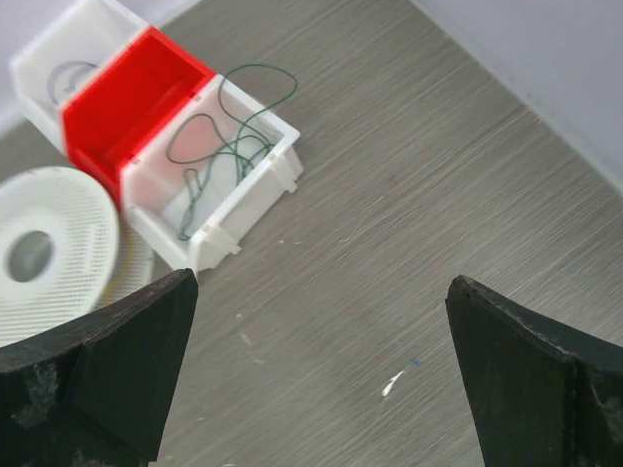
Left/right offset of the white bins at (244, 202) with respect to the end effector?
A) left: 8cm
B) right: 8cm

A)

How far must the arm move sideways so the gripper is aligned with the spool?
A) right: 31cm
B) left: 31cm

B)

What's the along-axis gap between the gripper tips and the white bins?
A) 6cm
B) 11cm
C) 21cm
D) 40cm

C)

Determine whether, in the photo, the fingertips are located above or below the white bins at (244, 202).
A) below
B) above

A)

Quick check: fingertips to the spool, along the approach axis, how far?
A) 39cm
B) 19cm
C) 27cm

B)

